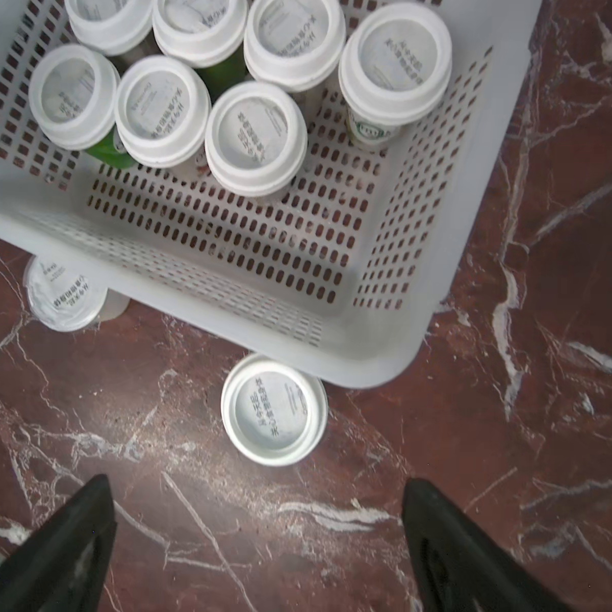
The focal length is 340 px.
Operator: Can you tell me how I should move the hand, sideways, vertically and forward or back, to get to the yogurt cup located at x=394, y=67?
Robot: Right by 9.0 cm; up by 11.5 cm; forward by 20.8 cm
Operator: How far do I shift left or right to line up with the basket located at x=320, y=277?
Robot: Right by 5.4 cm
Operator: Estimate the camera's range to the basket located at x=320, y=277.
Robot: Approx. 29.9 cm
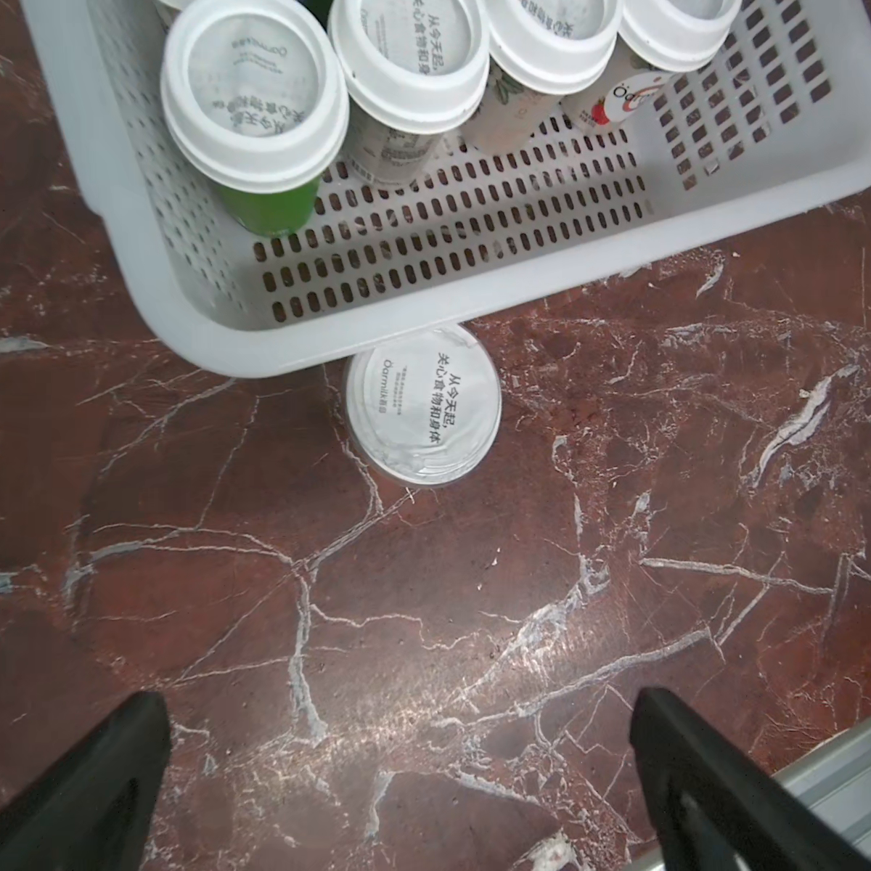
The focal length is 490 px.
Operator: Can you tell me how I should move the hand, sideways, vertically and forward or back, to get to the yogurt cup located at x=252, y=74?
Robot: Left by 5.8 cm; up by 12.0 cm; forward by 17.2 cm
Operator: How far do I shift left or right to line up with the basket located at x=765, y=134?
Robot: Right by 20.5 cm
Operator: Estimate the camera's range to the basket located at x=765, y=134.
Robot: Approx. 27.2 cm
